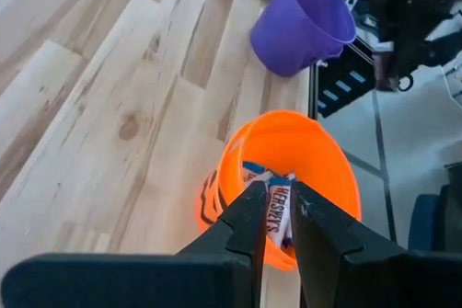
(1) How does the arm need to move the fingertips, in the gripper frame, to reach the purple basket at (302, 27)? Measure in centimetres. Number only. Positive means right and down and forward.
Solution: (+5.7, -6.9, +35.1)
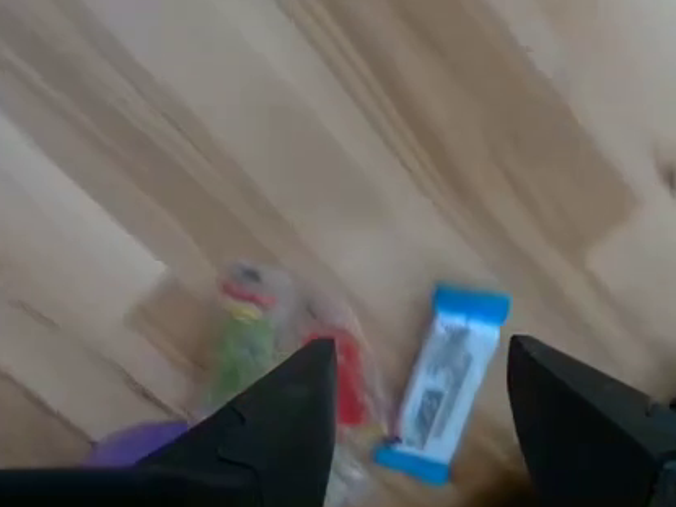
(2) How does the arm need to move the fingertips, in the gripper frame, to reach the blue-silver bar at (443, 380)? Measure in centimetres. Number only. Count right and down and forward as positive.
Solution: (+1.8, +7.0, +10.2)
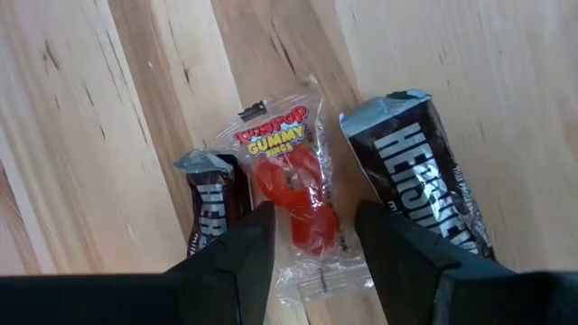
(3) How does the arm need to move the fingertips, in the gripper frame, to reach the small dark bar at (215, 203)? Measure in centimetres. Number only. Use signs: + is right and down and forward.
Solution: (-3.7, -0.8, -0.8)
